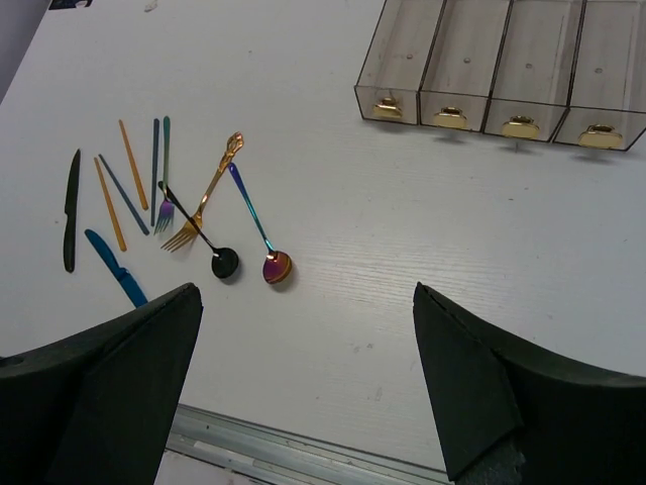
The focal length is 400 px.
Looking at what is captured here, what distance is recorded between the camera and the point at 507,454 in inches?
2.96

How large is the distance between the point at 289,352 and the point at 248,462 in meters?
0.127

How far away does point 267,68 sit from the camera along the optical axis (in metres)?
0.613

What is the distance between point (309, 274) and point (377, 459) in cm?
21.5

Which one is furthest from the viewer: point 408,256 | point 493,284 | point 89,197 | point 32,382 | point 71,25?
point 71,25

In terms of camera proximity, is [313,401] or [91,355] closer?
[91,355]

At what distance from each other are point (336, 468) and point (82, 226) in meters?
0.503

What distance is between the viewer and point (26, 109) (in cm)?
72.8

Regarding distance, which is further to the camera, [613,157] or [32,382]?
[613,157]

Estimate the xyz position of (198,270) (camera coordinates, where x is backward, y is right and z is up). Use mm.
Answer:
(-526, -167, -29)

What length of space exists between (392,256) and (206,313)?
245mm

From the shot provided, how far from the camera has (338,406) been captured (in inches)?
16.92

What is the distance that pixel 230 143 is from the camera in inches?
22.89

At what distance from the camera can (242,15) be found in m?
0.664

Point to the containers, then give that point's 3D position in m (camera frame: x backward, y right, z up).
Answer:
(505, 61), at (-0.513, 0.239, 0.246)

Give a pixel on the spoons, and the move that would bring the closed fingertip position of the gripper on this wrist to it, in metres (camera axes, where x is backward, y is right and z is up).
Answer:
[277, 266], offset (-0.327, -0.049, -0.005)

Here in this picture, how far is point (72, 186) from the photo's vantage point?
63.3 cm

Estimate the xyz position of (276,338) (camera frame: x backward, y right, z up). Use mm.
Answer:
(-471, -56, -107)

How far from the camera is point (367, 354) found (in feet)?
1.440
